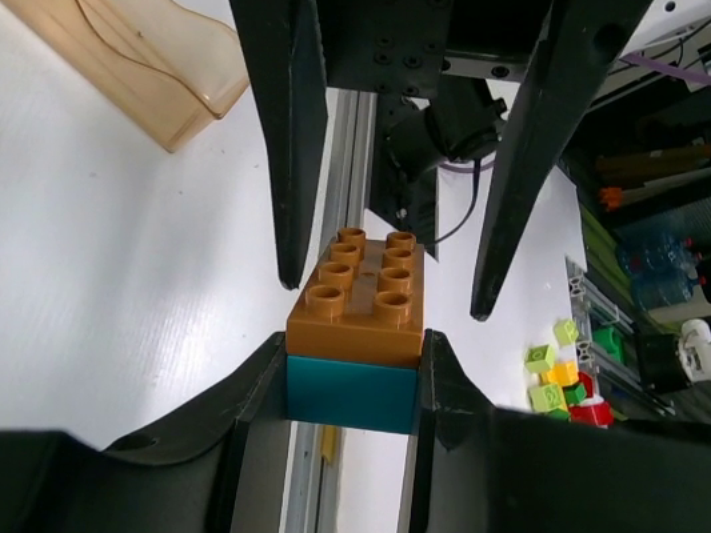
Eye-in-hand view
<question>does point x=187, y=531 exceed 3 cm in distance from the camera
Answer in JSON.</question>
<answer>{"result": true}</answer>
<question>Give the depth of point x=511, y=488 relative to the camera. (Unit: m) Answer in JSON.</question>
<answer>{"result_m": 0.04}</answer>
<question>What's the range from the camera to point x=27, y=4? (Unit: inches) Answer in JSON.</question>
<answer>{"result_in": 14}</answer>
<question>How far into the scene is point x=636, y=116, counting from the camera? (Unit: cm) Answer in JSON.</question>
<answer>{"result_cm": 369}</answer>
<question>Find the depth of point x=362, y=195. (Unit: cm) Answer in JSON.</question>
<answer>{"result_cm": 54}</answer>
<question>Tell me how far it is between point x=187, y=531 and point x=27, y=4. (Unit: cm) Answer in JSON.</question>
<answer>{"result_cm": 40}</answer>
